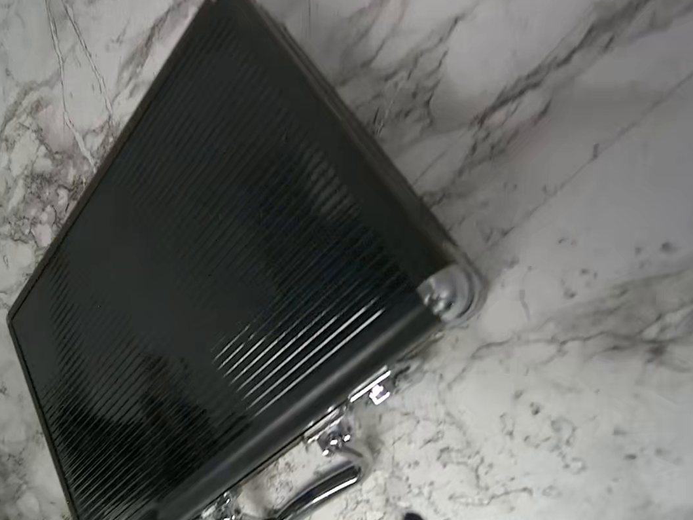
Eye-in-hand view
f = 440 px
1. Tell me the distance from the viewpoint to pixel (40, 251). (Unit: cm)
Around 42.6 centimeters.
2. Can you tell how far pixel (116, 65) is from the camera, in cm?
Around 38.1 centimeters.
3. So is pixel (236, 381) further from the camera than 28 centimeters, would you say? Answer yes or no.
No.
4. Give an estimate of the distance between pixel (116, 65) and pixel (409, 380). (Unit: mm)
Around 355 millimeters.
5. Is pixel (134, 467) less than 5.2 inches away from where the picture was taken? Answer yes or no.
No.
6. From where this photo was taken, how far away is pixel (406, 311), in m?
Around 0.182 meters.
